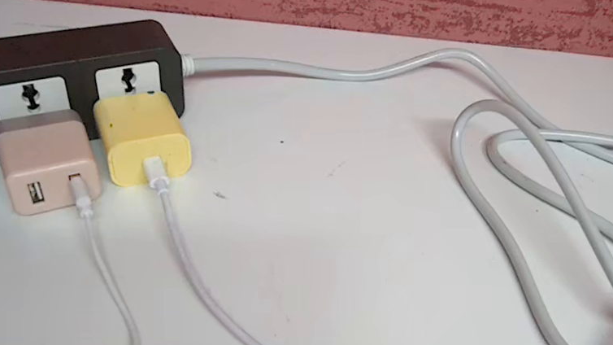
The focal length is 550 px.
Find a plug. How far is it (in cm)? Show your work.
Position in the image: (45, 142)
Edges: (33, 115), (61, 207)
Apparent span = √((61 - 33)² + (207 - 115)²) = 96 px
Actual span ≈ 4.9 cm
Distance = focal length × actual span / apparent span = 550 × 4.9 / 96 = 28.1 cm
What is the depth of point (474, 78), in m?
0.440
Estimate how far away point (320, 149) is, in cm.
34.7
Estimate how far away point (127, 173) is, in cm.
29.0
